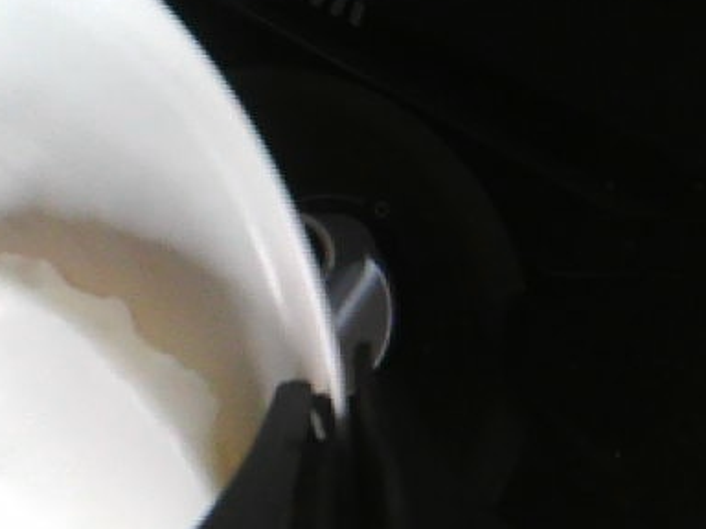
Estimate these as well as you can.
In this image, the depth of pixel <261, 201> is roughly 0.123 m.
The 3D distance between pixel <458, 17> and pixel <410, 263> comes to 0.055 m.
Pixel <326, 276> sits 0.175 m from the camera.
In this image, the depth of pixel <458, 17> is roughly 0.197 m.
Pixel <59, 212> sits 0.134 m from the camera.
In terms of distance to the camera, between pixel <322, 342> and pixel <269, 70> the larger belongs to pixel <269, 70>.
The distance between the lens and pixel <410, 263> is 0.196 m.
